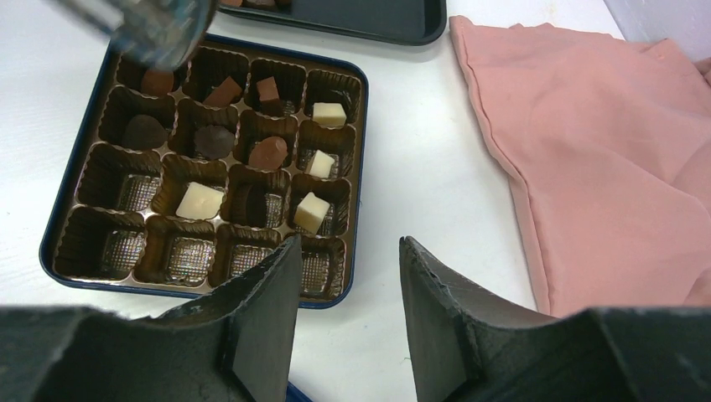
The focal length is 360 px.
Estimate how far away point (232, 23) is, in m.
0.333
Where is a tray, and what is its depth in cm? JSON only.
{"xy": [119, 244], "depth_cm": 25.6}
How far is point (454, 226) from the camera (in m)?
0.323
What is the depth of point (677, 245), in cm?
31.4
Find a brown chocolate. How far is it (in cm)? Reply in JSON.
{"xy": [228, 91], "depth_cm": 28.5}
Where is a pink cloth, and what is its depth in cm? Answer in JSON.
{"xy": [591, 102], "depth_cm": 35.2}
